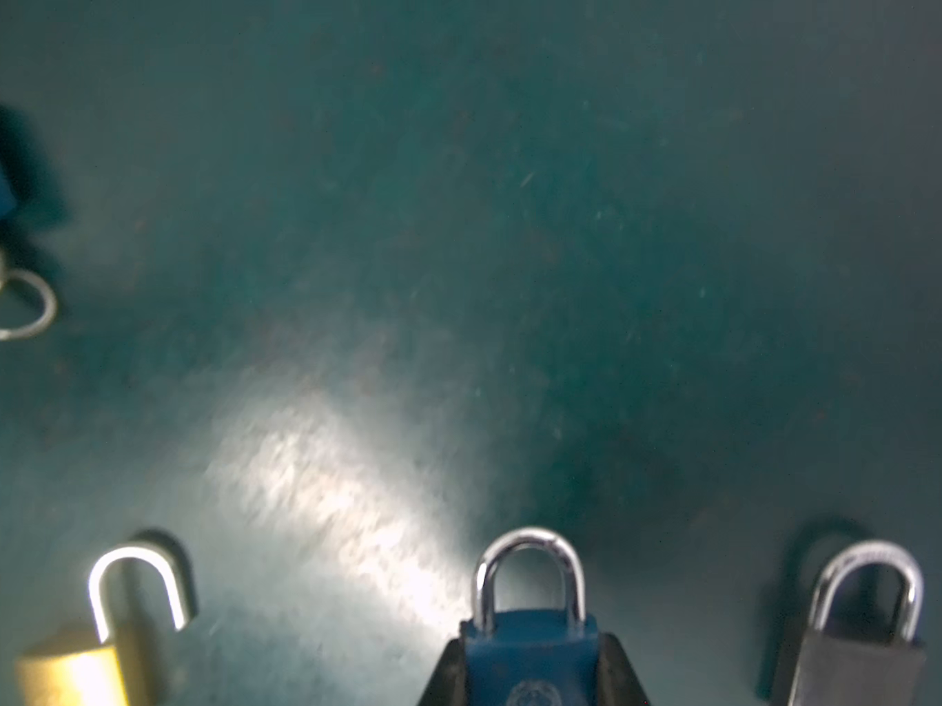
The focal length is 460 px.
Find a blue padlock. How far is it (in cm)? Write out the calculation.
Pixel: (533, 649)
Opposite edges: (466, 655), (598, 647)
Span in the image = sqrt((598 - 466)**2 + (655 - 647)**2) = 132 px
Physical span ~ 2.5 cm
Depth = focal length * physical span / span in the image = 460 * 2.5 / 132 = 8.7 cm
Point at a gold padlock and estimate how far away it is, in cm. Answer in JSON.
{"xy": [74, 676], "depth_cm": 11.5}
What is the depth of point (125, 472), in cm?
11.7
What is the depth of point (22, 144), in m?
0.11
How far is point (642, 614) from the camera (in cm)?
12.3
